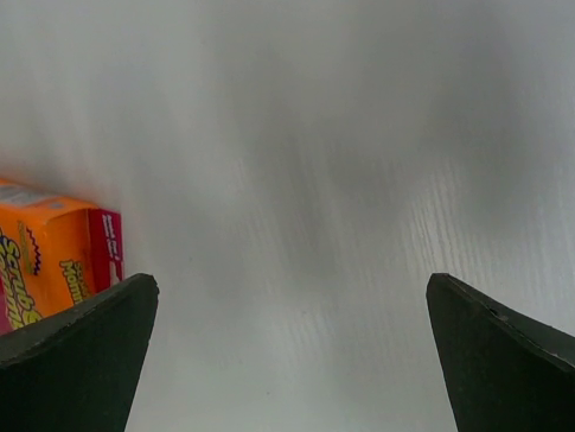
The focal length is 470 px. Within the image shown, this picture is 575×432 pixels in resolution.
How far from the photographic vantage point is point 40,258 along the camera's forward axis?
29.2 centimetres

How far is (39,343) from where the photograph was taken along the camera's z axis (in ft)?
0.294

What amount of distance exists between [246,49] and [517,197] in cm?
14.6

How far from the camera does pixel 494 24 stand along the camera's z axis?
0.180 meters

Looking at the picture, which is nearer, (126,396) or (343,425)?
(126,396)

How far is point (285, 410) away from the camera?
0.280 metres

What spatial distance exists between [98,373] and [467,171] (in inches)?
6.34

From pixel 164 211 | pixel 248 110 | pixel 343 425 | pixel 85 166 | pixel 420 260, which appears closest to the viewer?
pixel 420 260

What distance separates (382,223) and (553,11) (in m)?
0.110

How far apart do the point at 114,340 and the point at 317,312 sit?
0.148m

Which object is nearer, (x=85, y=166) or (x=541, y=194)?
(x=541, y=194)

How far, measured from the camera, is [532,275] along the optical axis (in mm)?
195

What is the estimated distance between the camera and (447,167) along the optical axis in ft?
0.661

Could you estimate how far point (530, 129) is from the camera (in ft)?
0.599

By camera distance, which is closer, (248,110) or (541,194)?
(541,194)

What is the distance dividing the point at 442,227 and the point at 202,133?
13.8cm

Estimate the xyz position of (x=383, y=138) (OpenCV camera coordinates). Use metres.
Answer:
(0.044, -0.036, 0.212)

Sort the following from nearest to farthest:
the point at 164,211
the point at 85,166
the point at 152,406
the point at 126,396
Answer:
the point at 126,396 → the point at 164,211 → the point at 85,166 → the point at 152,406

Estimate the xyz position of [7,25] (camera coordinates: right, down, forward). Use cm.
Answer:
(-18.8, -12.8, 31.5)

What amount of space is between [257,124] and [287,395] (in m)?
0.159

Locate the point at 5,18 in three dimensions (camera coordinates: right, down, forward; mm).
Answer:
(-189, -132, 314)

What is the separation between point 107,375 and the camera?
11.4 cm

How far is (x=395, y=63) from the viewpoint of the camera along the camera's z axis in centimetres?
20.2
